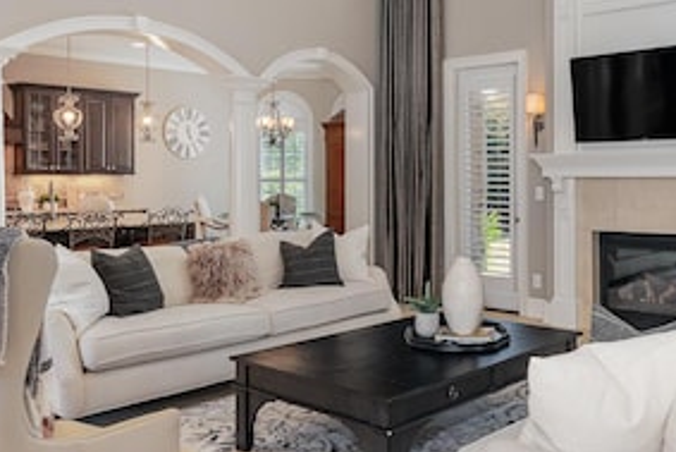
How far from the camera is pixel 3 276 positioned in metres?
1.82

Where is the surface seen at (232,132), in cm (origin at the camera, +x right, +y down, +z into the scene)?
(-93, -86, 708)

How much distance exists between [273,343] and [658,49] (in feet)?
12.0

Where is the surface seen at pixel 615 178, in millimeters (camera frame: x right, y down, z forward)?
(2305, -398, 6209)

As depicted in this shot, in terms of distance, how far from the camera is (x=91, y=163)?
1045 cm

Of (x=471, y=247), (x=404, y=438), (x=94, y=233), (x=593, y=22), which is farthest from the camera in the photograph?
(x=94, y=233)

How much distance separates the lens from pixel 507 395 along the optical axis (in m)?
4.50

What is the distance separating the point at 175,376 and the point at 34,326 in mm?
2692

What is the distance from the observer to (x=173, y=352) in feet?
14.8

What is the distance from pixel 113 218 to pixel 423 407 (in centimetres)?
672

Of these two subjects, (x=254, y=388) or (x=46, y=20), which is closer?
(x=254, y=388)

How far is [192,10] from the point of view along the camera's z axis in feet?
21.7

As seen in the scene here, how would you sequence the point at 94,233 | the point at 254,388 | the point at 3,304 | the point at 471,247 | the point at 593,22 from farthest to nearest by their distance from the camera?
the point at 94,233
the point at 471,247
the point at 593,22
the point at 254,388
the point at 3,304

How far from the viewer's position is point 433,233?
7.71 meters

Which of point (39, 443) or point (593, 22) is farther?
point (593, 22)

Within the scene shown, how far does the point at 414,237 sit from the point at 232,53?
100 inches

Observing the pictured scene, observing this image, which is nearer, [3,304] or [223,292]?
[3,304]

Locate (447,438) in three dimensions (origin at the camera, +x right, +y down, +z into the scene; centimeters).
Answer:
(56, 104, 389)

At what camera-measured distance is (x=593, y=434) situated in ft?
6.29

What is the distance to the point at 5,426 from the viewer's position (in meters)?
1.95

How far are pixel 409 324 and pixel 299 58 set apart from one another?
3744mm

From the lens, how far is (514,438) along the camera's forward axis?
2.16 m

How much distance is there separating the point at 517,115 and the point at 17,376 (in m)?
5.90
